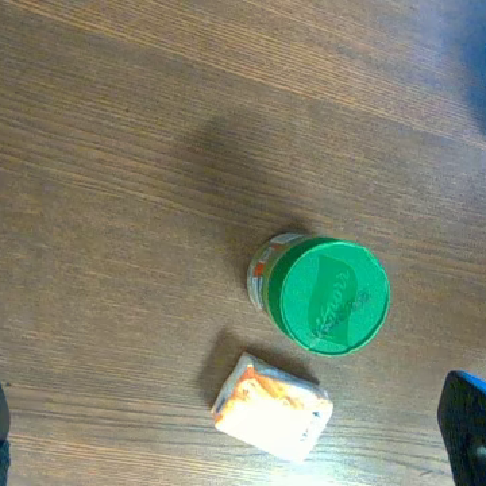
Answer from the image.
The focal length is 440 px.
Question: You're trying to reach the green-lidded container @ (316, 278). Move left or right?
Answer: right

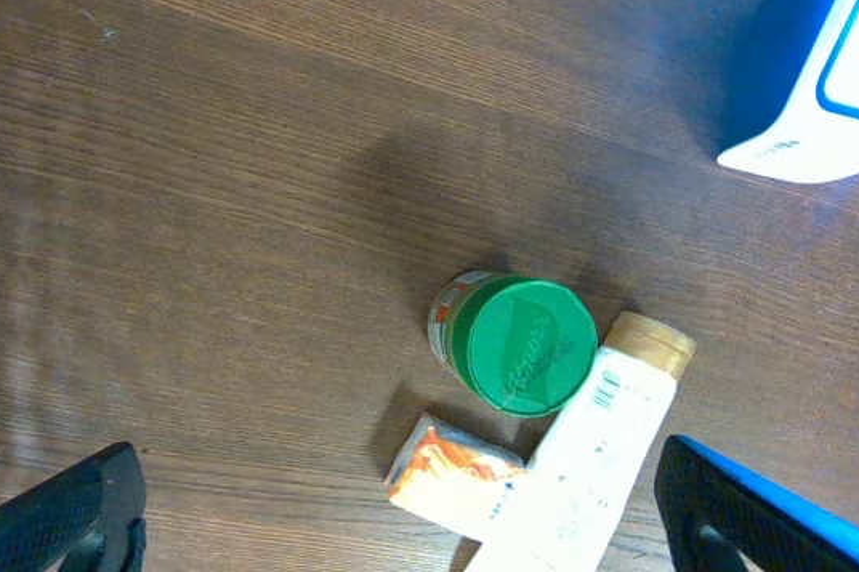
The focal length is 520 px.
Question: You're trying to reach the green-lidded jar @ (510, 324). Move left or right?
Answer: right

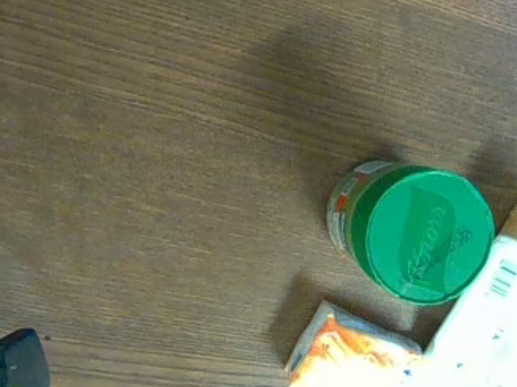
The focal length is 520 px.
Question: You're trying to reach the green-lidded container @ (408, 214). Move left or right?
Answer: right

